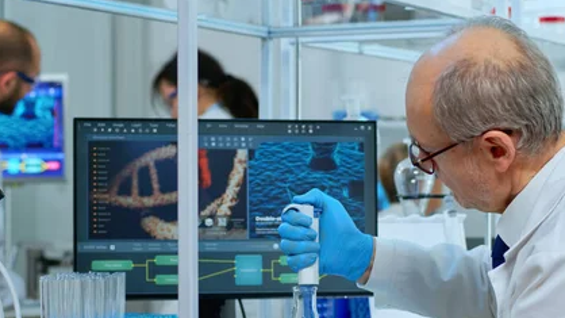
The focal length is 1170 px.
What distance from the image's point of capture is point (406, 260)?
2.19 m

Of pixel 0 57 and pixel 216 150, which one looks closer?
pixel 216 150

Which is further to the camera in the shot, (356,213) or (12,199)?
(12,199)

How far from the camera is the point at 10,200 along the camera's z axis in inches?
227

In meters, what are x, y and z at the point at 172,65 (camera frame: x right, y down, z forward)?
(-0.48, -0.40, 5.06)

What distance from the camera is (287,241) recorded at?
6.49 ft

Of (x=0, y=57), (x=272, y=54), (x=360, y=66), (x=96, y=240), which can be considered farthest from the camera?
(x=360, y=66)

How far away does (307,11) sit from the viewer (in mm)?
2710

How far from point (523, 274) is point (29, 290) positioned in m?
3.88

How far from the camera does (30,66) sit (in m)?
3.98

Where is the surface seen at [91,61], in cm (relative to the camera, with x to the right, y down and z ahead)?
(-102, -52, 625)

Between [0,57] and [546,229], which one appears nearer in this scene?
[546,229]

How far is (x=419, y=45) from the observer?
283cm

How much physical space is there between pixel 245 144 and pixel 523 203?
76 cm

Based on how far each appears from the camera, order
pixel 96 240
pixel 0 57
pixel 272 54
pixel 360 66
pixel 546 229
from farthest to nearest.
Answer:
pixel 360 66 → pixel 0 57 → pixel 272 54 → pixel 96 240 → pixel 546 229

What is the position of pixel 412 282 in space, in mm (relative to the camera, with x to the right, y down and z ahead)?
(246, 232, 2195)

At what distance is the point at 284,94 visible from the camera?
2842 mm

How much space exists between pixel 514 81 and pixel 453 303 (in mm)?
692

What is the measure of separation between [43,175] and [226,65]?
1022 millimetres

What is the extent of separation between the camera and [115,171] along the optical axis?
229 centimetres

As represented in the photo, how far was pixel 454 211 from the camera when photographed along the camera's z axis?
2568mm

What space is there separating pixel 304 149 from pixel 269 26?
0.53 meters

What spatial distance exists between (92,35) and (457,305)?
4.33 metres
